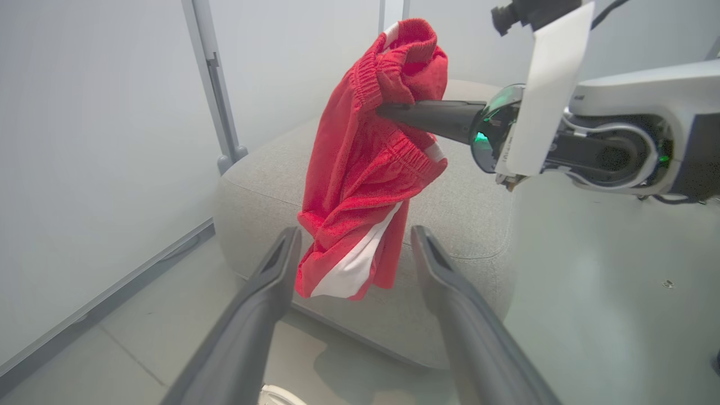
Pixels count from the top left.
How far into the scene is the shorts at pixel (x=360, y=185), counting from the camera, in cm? ~22.8 centimetres
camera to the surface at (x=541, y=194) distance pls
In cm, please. ~111.5 centimetres
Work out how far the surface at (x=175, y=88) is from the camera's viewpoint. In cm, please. ~62.8 centimetres
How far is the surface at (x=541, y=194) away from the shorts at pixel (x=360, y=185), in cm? ~116.0 centimetres
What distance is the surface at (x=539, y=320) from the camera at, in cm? ~65.6 centimetres
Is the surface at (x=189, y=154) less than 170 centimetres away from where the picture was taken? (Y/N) Y
